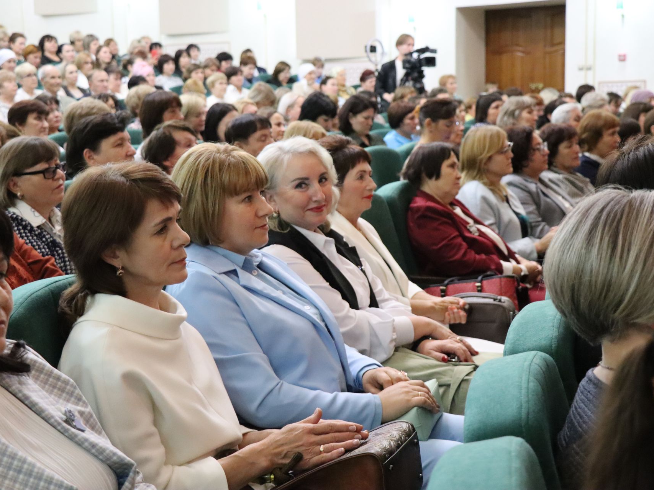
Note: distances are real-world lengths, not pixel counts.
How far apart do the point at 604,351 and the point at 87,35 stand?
516 inches

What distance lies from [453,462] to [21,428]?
715mm

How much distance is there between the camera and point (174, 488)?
1.48m

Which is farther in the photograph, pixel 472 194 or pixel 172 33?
pixel 172 33

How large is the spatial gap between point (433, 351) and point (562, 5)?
40.7 ft

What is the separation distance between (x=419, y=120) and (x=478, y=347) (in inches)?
123

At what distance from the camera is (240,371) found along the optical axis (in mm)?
1824

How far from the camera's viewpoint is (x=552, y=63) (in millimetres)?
13788

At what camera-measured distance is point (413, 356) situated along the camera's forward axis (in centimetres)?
253

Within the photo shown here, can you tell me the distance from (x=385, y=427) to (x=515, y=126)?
314cm

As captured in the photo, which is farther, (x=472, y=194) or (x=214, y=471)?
(x=472, y=194)

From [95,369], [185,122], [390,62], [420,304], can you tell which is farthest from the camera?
[390,62]

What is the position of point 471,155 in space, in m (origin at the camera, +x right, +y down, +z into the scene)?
(0.76, -0.47, 4.05)

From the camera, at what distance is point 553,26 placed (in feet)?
44.7

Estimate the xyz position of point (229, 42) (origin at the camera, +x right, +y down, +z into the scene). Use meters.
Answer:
(-1.91, -3.97, 15.03)

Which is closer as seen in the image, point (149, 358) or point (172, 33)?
point (149, 358)

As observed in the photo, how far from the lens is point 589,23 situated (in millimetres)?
12537

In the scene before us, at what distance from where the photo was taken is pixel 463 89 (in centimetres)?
1390

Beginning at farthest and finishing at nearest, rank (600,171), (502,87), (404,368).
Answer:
(502,87) > (404,368) > (600,171)

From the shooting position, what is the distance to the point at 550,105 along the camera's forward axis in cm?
794

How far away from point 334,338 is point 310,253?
429mm

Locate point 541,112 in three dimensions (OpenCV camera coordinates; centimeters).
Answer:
(245, -151, 874)

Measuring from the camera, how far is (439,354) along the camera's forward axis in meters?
2.57
